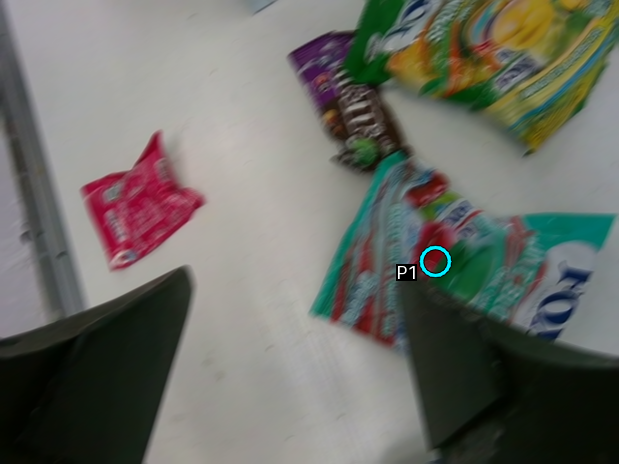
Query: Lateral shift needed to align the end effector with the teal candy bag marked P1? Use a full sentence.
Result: For the fingers to line up with the teal candy bag marked P1, the hand should shift 8.7 cm to the right.
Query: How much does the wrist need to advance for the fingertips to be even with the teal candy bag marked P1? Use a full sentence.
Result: The forward distance from the fingertips along the approach axis to the teal candy bag marked P1 is 6.1 cm.
